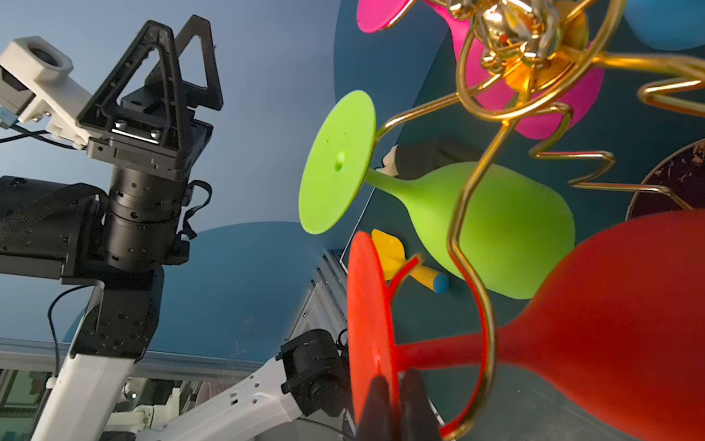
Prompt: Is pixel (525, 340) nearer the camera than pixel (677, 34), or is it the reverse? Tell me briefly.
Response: Pixel (525, 340).

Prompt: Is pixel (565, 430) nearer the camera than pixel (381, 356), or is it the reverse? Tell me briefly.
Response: Pixel (381, 356).

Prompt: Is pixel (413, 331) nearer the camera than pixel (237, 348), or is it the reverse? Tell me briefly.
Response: Pixel (413, 331).

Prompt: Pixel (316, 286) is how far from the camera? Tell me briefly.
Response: 847 millimeters.

